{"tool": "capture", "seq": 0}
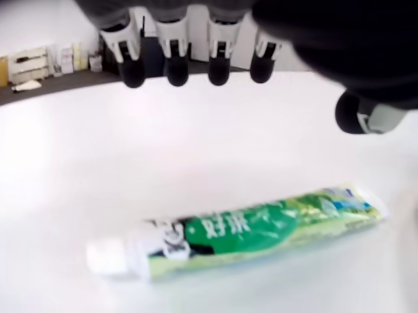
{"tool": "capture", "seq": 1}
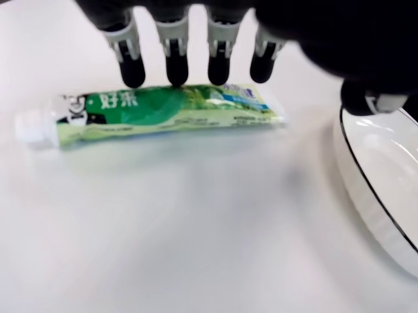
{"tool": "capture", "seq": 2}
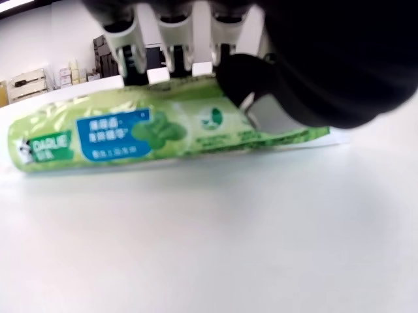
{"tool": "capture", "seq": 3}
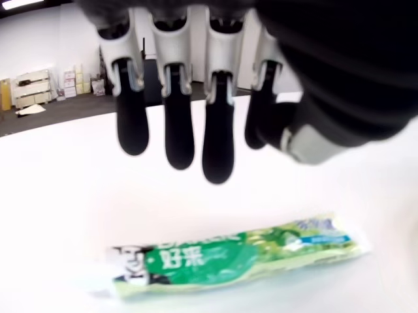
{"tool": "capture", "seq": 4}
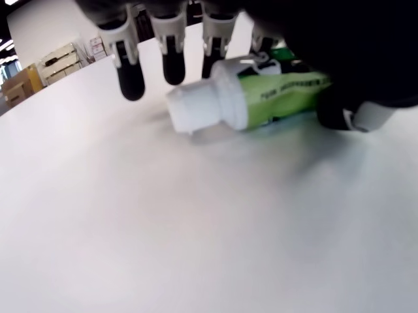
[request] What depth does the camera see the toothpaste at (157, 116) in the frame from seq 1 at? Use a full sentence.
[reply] The depth at the toothpaste at (157, 116) in the frame from seq 1 is 0.5 ft.
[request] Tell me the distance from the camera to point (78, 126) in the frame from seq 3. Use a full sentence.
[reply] From where the picture was taken, point (78, 126) in the frame from seq 3 is about 1.5 ft away.
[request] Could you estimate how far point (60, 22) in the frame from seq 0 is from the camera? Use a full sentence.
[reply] From where the picture was taken, point (60, 22) in the frame from seq 0 is about 15.4 ft away.
